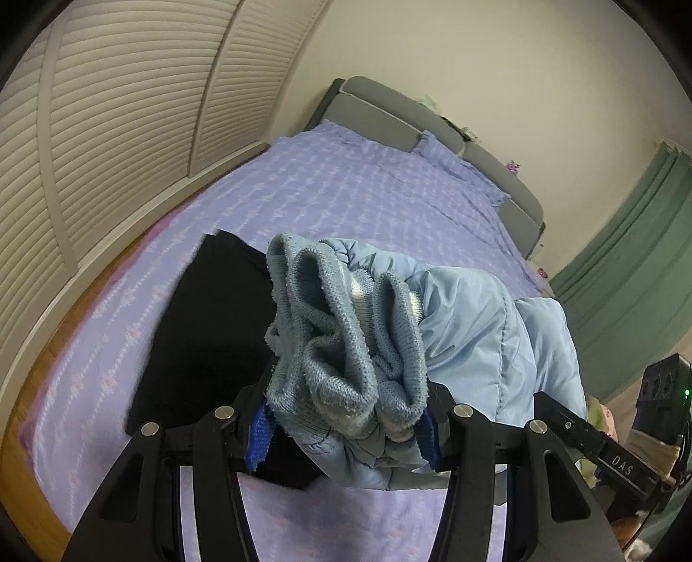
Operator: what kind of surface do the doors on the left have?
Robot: horizontal louvred slats
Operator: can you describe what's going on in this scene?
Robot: a black gripper is holding a light blue puffy garment above a bed in a bedroom. a black piece of fabric lies on the purple bedding, and the bed has a grey headboard. there are slatted doors on the left and a green curtain on the right.
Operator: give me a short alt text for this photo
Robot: a gripper holds a bunched-up light blue padded garment over a bed with a purple cover.
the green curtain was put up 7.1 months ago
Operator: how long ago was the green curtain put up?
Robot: it was put up 7.1 months ago.
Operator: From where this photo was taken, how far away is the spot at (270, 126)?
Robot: 6.0 ft.
